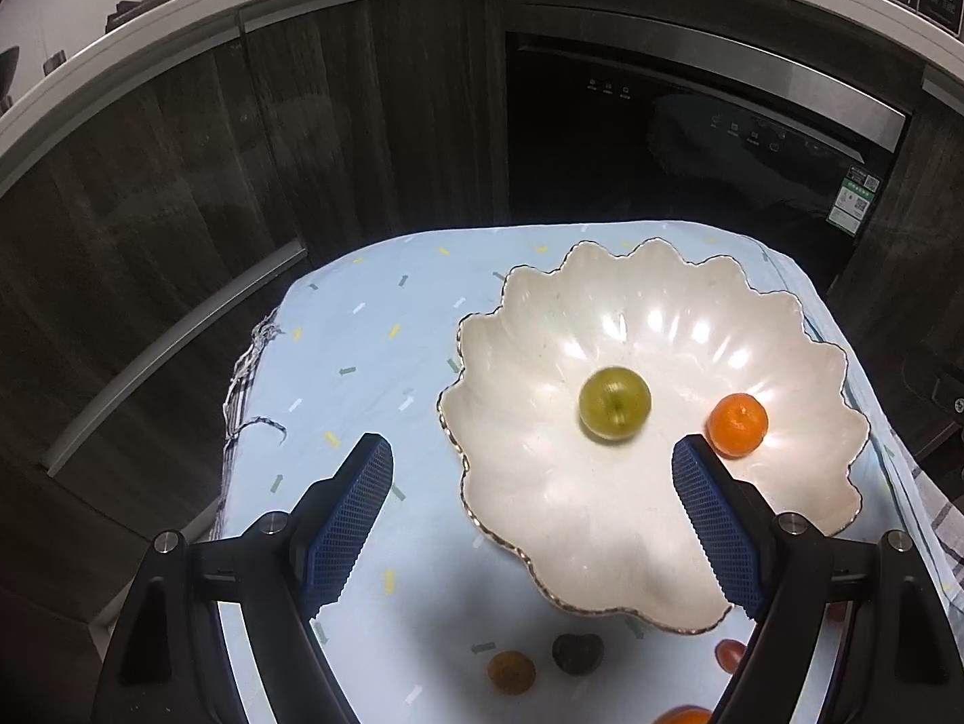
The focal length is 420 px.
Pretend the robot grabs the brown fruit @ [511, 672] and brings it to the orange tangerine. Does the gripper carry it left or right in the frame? right
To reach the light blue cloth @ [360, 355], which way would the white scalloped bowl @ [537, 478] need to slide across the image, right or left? left
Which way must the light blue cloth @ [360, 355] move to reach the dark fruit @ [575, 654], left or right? right
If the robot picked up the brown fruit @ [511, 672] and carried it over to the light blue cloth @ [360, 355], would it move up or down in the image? up
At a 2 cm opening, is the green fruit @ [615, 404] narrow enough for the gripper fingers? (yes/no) no
